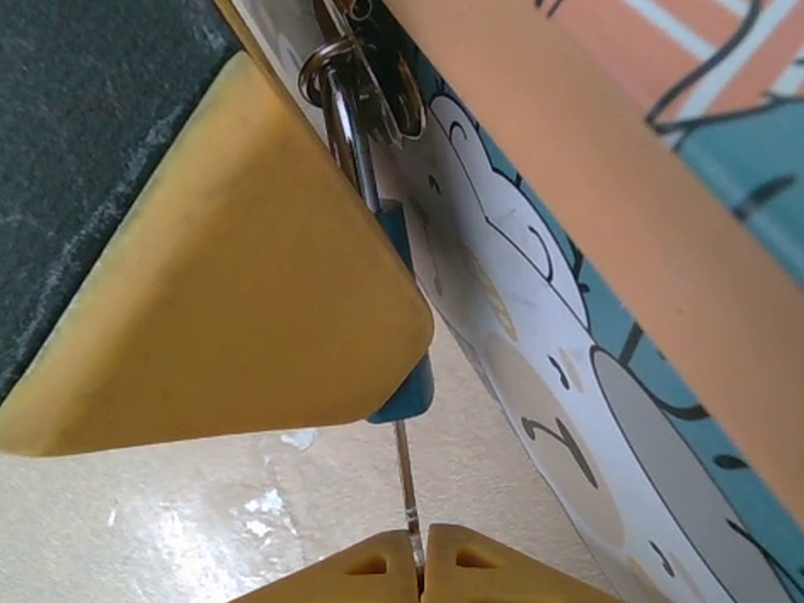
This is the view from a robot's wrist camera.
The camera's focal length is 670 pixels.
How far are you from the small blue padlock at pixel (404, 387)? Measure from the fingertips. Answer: 3 centimetres.
